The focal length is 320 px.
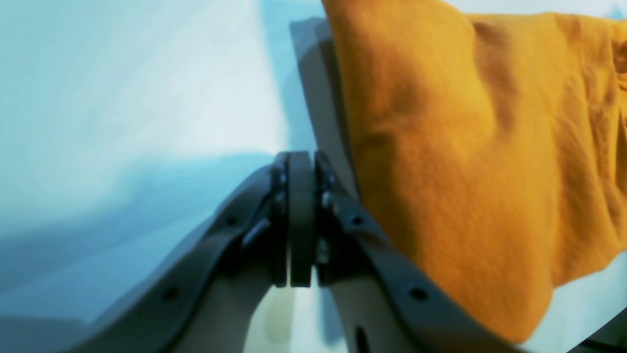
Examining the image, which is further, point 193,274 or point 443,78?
point 443,78

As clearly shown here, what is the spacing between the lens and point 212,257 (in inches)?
2.74

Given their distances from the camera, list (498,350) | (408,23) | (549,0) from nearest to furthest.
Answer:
(498,350), (408,23), (549,0)

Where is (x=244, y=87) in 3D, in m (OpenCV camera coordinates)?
(-0.025, -0.032, 0.116)

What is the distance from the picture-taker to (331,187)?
0.10 m

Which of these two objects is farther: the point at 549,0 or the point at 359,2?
the point at 549,0

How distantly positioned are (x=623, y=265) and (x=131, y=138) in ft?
1.05

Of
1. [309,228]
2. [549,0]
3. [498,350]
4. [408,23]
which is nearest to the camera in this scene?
[498,350]

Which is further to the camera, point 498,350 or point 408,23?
point 408,23

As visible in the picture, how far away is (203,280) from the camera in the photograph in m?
0.06

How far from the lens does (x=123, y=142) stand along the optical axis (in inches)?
3.85

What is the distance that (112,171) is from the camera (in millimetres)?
96

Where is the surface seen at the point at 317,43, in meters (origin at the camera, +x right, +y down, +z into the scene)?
(0.001, -0.055, 0.132)

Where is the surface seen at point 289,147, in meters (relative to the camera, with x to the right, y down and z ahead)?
(-0.009, -0.011, 0.122)

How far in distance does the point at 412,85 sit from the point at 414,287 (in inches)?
3.30

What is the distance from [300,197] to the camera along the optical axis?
0.10 metres

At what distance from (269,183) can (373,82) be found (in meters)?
0.06

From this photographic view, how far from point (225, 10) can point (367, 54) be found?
0.05 metres

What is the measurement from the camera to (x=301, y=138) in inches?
4.93

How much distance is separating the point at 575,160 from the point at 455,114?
9.4cm

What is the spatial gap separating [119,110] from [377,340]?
100 mm

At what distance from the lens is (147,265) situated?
97 millimetres

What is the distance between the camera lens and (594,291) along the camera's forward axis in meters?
0.21
